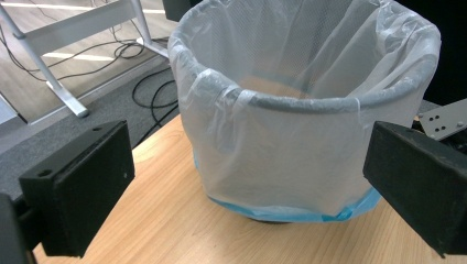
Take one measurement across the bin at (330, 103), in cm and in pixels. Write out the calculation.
Physical size ≈ 18.9 cm
Edges: (180, 111), (417, 111)
Apparent size = 417 - 180 = 237 px
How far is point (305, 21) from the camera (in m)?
0.318
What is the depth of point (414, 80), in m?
0.164
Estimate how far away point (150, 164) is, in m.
0.452
